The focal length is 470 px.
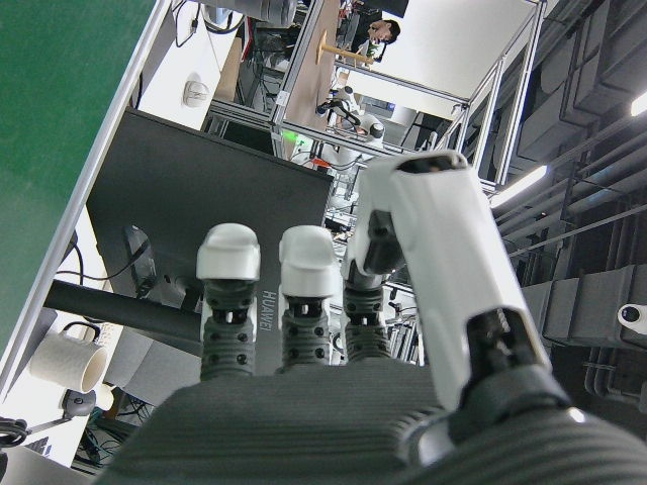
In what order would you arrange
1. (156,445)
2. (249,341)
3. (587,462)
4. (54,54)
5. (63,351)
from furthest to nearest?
(63,351), (54,54), (249,341), (156,445), (587,462)

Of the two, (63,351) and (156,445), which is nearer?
(156,445)

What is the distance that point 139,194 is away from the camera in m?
0.58

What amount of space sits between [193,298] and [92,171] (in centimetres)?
41.7

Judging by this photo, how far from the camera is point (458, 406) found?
3.54 inches

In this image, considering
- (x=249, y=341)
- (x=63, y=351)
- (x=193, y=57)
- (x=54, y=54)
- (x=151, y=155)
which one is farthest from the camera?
(x=193, y=57)

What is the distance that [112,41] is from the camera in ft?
0.84

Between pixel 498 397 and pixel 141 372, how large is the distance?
1.77 m

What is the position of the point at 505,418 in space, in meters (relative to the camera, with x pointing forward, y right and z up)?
(0.082, 0.032, -0.030)

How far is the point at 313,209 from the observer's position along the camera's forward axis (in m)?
0.52

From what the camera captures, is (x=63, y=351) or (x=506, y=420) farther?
(x=63, y=351)

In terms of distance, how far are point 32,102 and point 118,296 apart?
47.8 cm

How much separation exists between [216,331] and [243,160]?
0.34 m

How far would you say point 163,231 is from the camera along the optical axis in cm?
61.4

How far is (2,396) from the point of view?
256 millimetres

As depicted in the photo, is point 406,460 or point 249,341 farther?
point 249,341

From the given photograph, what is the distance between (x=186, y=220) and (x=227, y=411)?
0.51 metres

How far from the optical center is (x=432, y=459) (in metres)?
0.08

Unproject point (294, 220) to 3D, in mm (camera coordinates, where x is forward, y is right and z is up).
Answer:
(539, -35, 29)

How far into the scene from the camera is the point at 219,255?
7.09 inches

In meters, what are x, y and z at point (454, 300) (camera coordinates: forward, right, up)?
(0.095, 0.026, -0.011)

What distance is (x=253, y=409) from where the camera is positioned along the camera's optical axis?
0.326 ft

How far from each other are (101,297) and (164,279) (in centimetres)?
9.1
